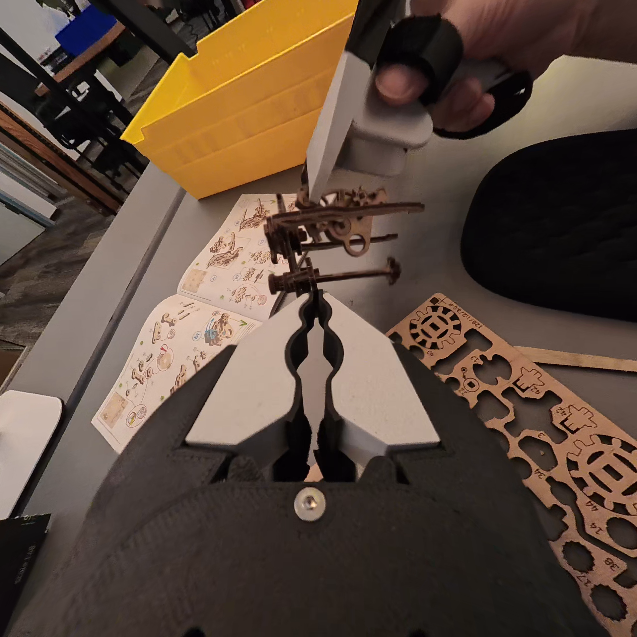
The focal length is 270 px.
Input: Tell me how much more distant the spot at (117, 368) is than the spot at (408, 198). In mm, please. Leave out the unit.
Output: 52
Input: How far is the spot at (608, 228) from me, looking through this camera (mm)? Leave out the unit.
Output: 144
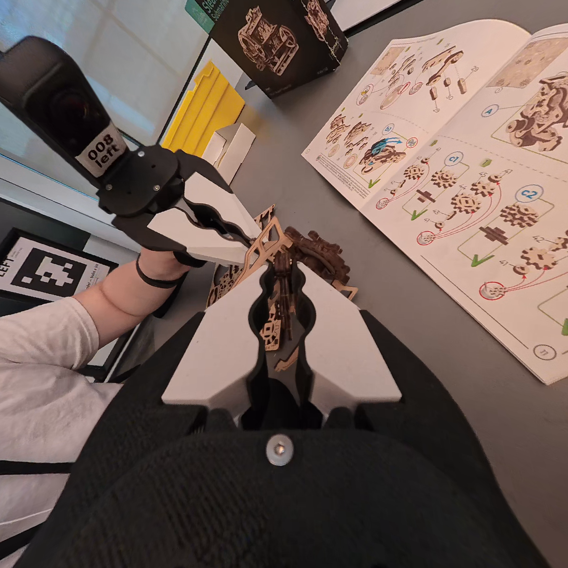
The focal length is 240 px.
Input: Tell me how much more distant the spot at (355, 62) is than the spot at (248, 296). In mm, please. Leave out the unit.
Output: 184
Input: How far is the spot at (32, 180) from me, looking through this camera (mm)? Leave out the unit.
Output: 2129
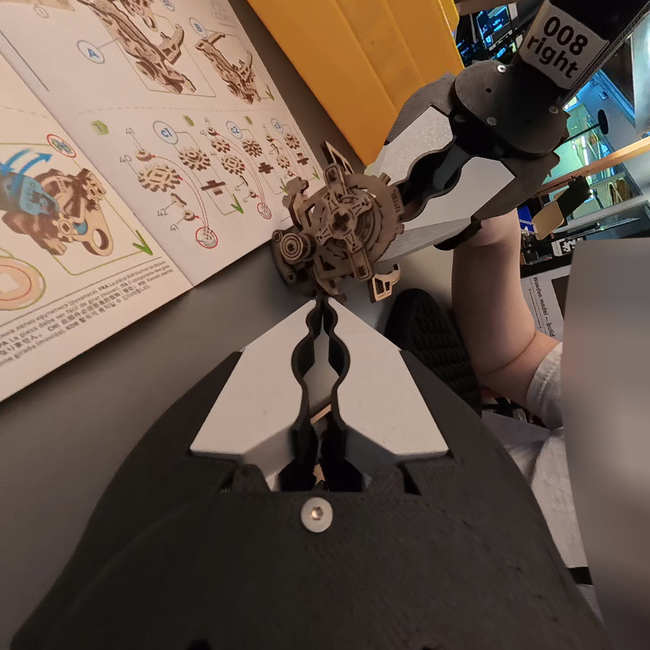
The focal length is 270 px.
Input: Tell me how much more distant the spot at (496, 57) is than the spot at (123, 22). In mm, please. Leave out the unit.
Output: 1038
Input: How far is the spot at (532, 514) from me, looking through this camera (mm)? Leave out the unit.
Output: 53
